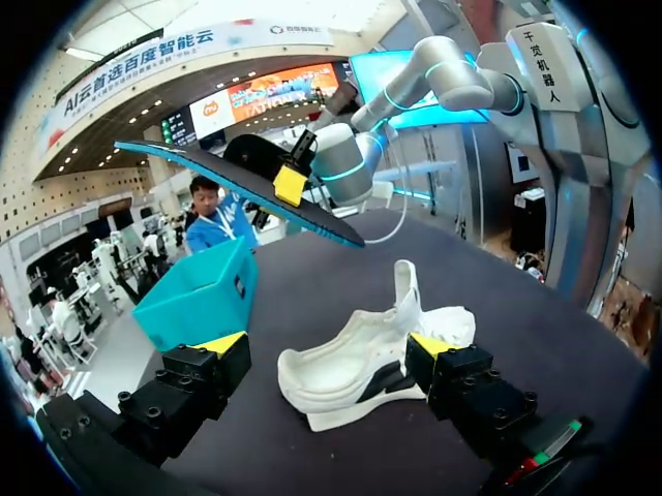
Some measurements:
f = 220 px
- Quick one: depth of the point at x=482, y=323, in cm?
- ~29.7 cm.
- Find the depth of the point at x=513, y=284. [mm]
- ~339 mm.
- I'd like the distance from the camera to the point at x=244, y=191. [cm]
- ~14.4 cm.
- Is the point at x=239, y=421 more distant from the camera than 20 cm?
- Yes.
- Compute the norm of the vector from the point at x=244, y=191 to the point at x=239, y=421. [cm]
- ~33.3 cm.
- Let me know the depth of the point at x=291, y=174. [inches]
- ~7.3 in.
